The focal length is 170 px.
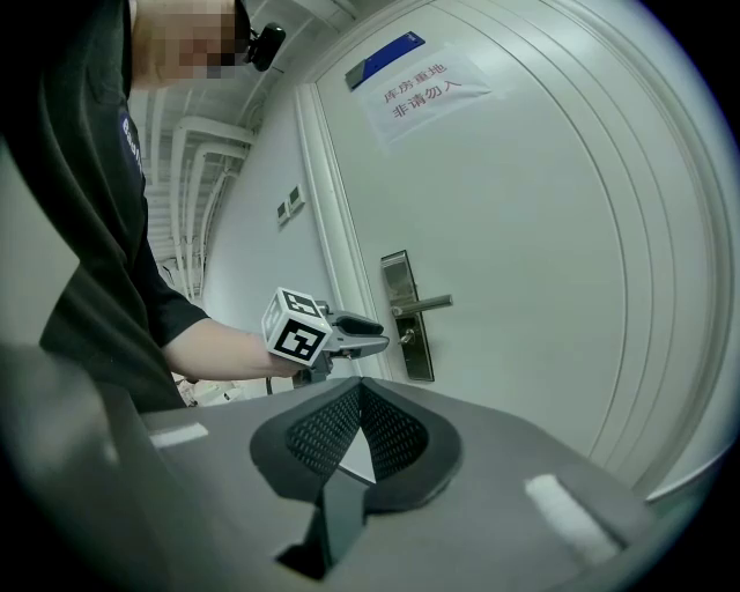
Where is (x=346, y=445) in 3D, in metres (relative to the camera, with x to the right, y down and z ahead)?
(-0.013, 0.089, 0.081)

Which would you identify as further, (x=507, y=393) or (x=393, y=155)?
(x=393, y=155)

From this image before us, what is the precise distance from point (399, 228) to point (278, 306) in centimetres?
31.9

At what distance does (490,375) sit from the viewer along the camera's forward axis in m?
0.323

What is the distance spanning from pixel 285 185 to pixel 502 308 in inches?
34.35

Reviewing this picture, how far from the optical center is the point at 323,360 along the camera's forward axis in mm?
246

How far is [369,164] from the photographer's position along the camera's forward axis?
0.414 meters

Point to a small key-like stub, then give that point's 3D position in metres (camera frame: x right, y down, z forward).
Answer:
[407, 335], at (0.096, 0.109, 0.419)

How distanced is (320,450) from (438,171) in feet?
1.505

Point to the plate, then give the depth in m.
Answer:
(407,312), 0.361 m

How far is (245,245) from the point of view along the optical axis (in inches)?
38.92

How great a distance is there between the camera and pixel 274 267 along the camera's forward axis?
771mm

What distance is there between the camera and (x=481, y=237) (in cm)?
30.1

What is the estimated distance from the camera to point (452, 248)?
0.339m

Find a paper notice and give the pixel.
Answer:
[422, 84]

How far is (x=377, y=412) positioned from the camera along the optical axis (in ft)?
0.268

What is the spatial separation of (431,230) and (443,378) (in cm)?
35.5

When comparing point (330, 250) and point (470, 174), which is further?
point (330, 250)

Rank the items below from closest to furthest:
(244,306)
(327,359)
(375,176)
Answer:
(327,359) → (375,176) → (244,306)

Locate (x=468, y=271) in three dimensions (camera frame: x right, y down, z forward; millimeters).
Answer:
(205, -43, 328)
